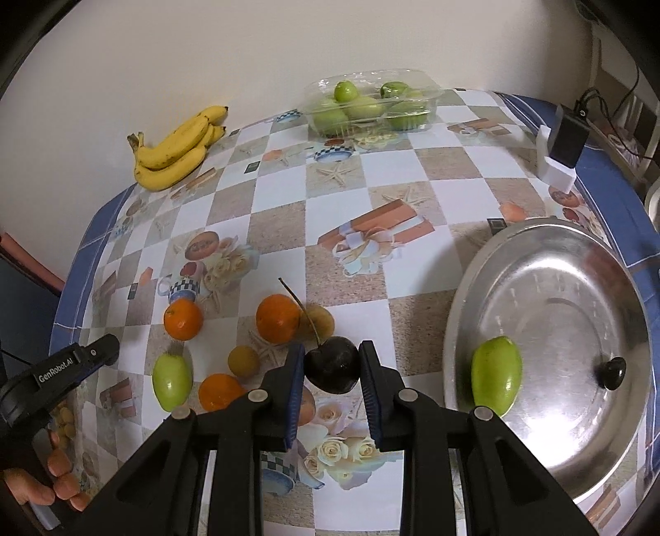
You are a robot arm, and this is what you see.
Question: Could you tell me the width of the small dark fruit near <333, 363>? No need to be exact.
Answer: That'd be about 27 mm.

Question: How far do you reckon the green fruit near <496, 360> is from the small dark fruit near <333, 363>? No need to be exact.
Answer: Somewhere around 102 mm.

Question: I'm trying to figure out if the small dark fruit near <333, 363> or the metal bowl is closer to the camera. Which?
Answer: Going with the small dark fruit.

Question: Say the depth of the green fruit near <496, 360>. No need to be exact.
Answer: Close to 125 mm.

